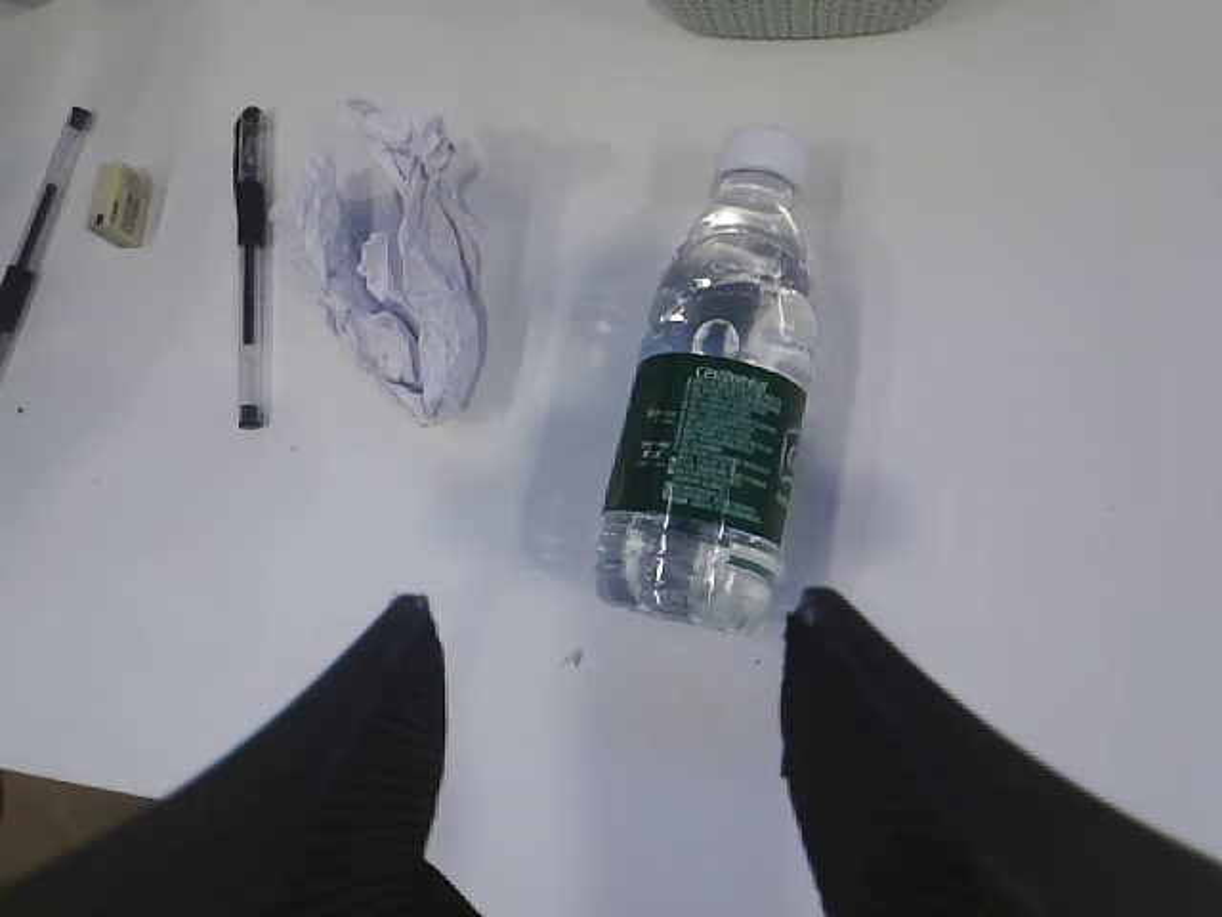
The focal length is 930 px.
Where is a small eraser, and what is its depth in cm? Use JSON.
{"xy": [121, 201], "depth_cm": 41.5}
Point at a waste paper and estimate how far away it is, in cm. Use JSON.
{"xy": [405, 260], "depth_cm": 34.3}
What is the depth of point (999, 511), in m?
0.328
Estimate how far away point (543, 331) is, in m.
0.380
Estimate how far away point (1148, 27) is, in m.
0.363
